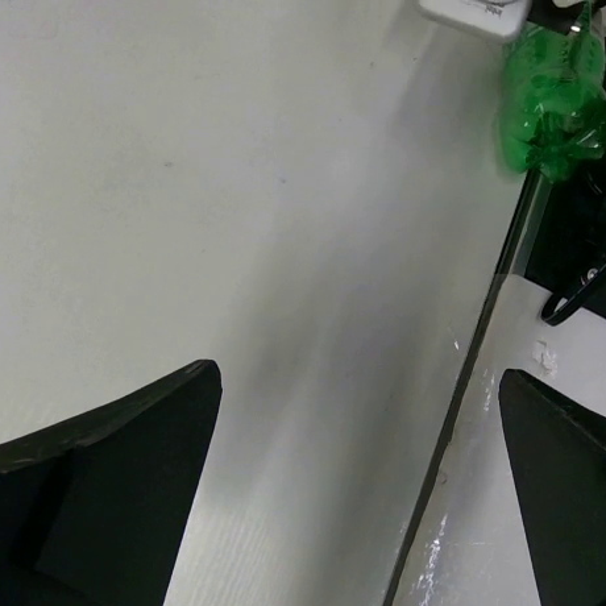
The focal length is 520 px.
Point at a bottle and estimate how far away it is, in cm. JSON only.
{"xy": [555, 104], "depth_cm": 28.3}
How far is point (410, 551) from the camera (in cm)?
26.7
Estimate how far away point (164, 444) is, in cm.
11.4
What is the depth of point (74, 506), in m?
0.08
